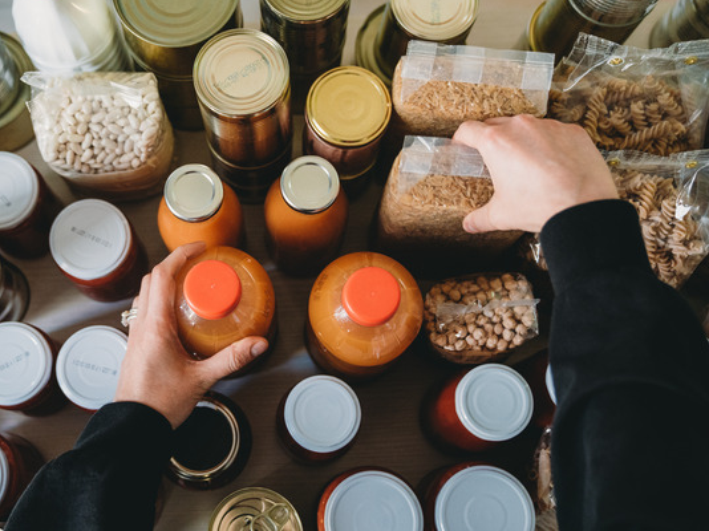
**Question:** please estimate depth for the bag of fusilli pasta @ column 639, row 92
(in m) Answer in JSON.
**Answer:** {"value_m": 0.548}

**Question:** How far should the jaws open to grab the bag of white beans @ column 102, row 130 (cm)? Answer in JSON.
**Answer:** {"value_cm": 10.1}

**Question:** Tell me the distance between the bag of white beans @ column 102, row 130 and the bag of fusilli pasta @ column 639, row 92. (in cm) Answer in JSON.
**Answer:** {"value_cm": 41.3}

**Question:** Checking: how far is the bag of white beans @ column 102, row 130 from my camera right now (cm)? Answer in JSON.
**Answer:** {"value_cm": 56.5}

